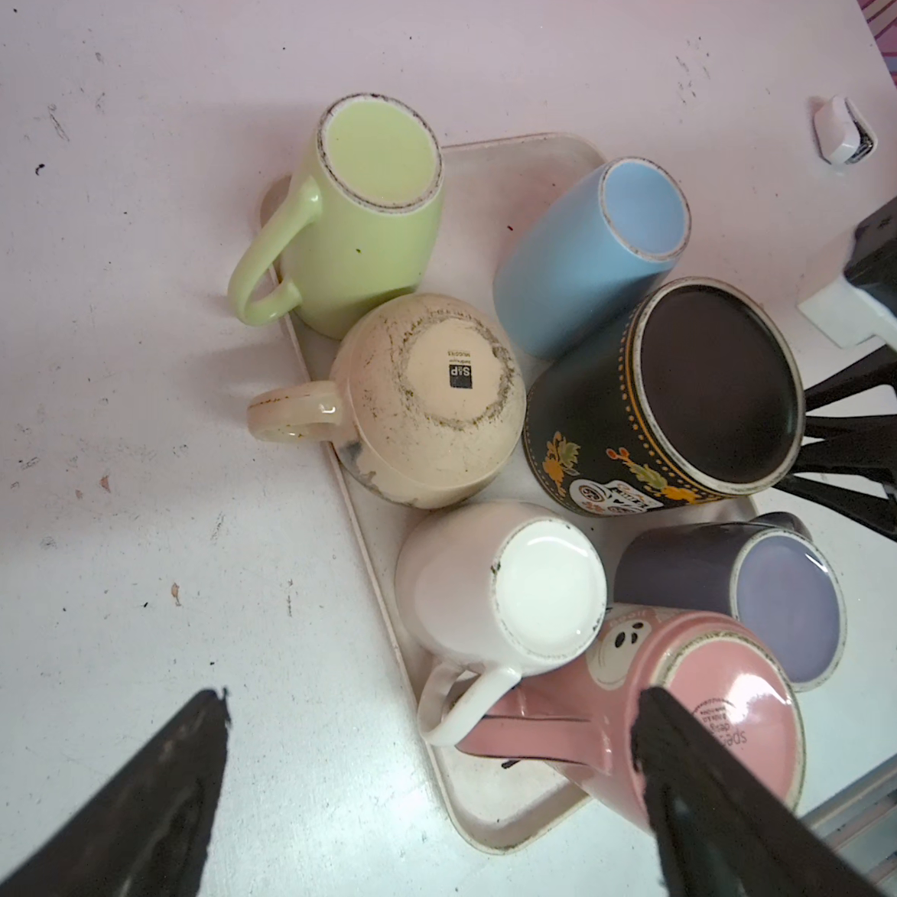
Which way should a wrist camera swing, left or right, to re-center its view from the pink mug at x=733, y=710 to the beige mug at x=427, y=401?
Left.
Suppose the image is rotated so its left edge becomes the top edge. Would the beige mug at x=427, y=401 be below or above the pink mug at x=733, y=710?
Above.
Tearing strips off a print of this image starting at its bottom, which of the pink mug at x=733, y=710 or the beige mug at x=427, y=401 is torn away first?
The pink mug.
Trimming the image upward from its lower edge, which of the pink mug at x=733, y=710 or the beige mug at x=427, y=401 is the first to be trimmed off?
The pink mug.
